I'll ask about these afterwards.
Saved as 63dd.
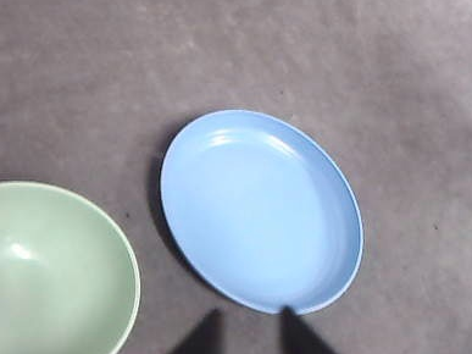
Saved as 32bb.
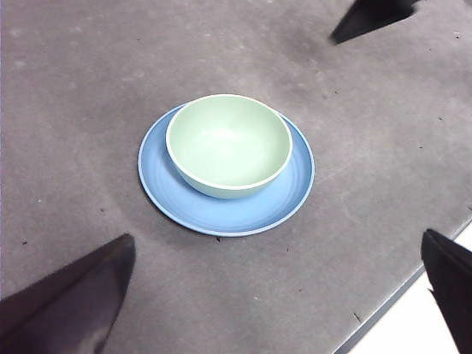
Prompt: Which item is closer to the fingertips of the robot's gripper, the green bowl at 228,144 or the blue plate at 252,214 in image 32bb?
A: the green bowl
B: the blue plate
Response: B

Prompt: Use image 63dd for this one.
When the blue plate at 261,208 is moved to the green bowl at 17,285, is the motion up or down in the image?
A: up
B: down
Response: B

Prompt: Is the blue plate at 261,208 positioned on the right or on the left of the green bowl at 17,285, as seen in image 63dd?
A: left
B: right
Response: B

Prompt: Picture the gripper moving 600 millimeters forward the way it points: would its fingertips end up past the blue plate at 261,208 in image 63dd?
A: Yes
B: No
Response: A

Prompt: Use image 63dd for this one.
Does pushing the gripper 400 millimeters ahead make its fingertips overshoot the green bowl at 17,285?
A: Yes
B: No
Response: A

